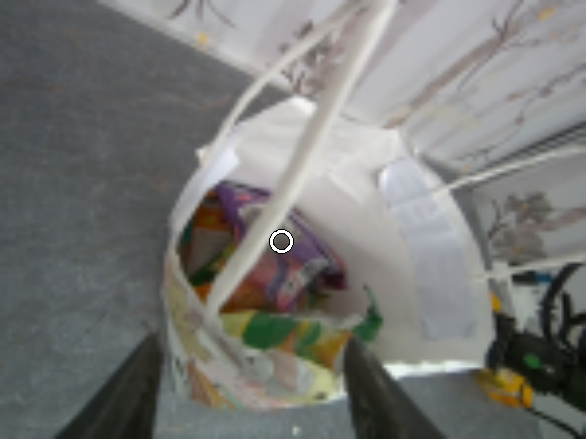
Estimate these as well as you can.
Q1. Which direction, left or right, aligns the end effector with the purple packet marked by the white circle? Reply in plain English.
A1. Aligning the TCP with the purple packet marked by the white circle requires a shift to the right.

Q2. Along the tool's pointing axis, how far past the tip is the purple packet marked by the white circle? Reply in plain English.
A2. The fingertips would draw level with the purple packet marked by the white circle after a forward move of 0.134 m.

